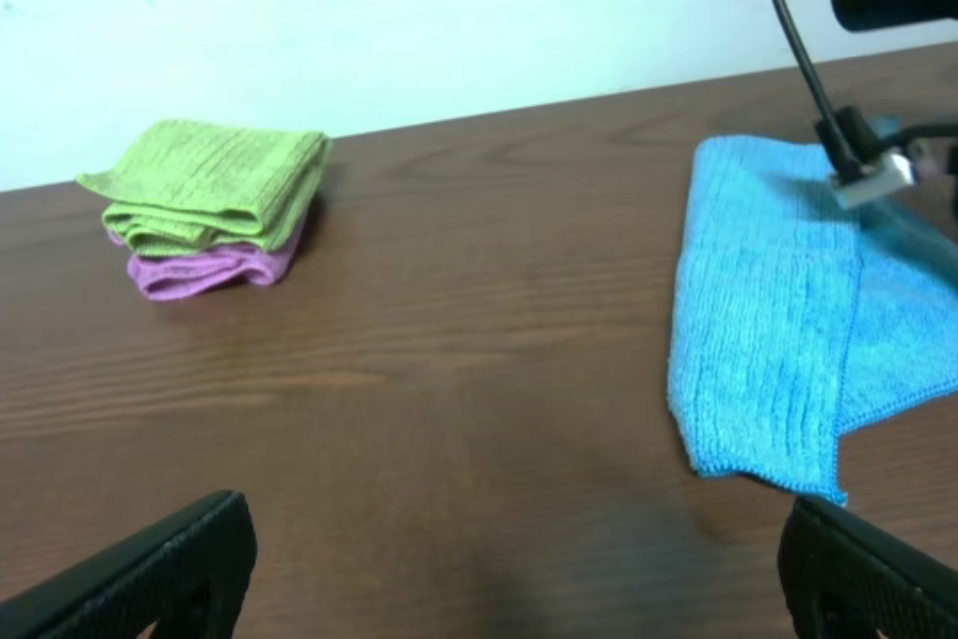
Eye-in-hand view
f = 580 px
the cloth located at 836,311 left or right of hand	right
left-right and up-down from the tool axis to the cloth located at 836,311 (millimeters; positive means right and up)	(179, -63)
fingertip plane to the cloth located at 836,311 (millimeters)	216
